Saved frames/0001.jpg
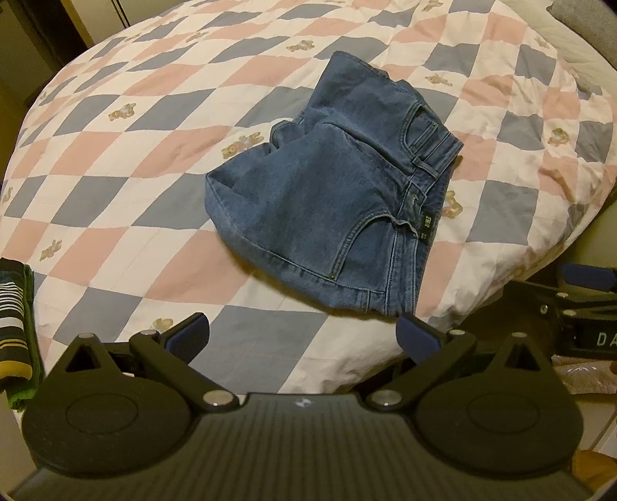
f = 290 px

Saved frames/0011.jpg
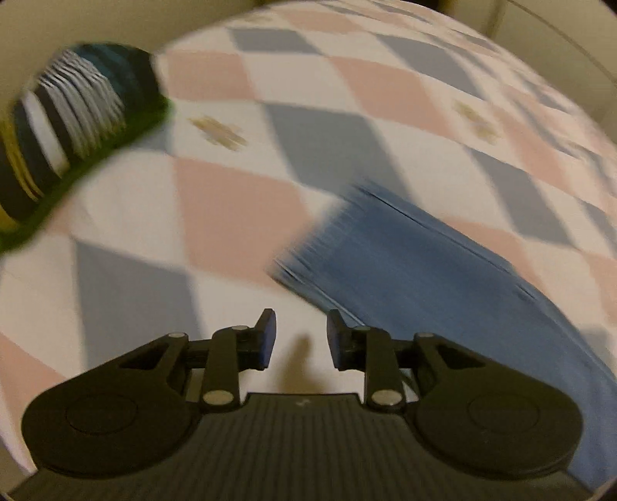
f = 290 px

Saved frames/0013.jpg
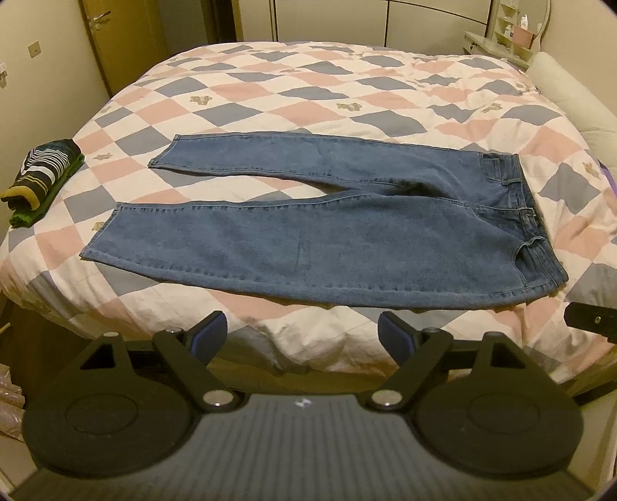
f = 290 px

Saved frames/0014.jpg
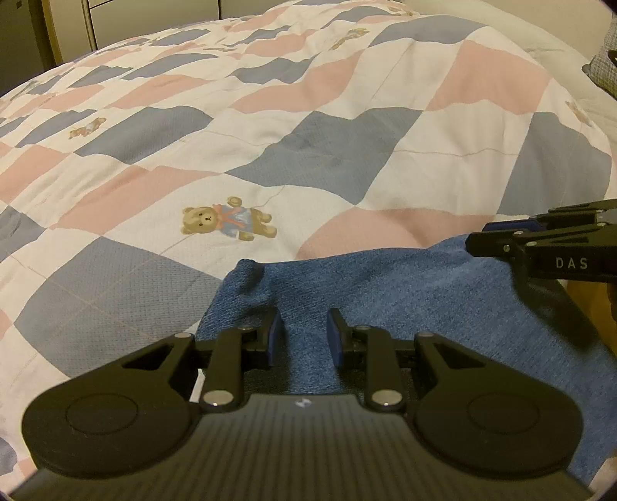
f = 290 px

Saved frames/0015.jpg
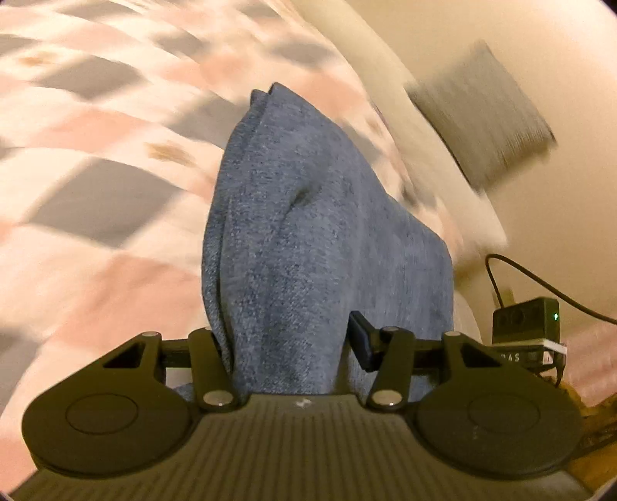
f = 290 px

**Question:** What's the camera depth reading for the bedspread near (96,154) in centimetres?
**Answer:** 29.3cm.

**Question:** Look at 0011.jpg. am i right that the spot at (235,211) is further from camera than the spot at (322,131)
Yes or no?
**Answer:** no

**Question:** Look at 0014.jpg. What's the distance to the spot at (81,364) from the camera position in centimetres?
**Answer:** 14.4cm.

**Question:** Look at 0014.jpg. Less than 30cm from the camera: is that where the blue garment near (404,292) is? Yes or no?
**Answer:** yes

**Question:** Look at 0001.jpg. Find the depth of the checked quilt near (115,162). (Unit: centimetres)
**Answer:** I'd say 50.7cm.

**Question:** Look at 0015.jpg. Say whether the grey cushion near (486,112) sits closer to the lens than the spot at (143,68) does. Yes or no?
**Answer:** no

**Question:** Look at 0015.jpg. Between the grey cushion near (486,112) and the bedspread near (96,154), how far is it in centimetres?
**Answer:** Just about 107.6cm.

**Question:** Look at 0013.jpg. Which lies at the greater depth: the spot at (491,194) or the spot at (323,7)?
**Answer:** The spot at (323,7) is the more distant one.

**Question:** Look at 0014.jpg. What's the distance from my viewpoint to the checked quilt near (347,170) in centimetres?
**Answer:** The checked quilt near (347,170) sits about 27.2cm away.

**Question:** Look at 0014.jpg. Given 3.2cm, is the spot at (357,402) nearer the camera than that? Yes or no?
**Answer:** no

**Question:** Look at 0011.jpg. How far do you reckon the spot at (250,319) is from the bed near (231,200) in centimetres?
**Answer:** Roughly 11.7cm in a straight line.

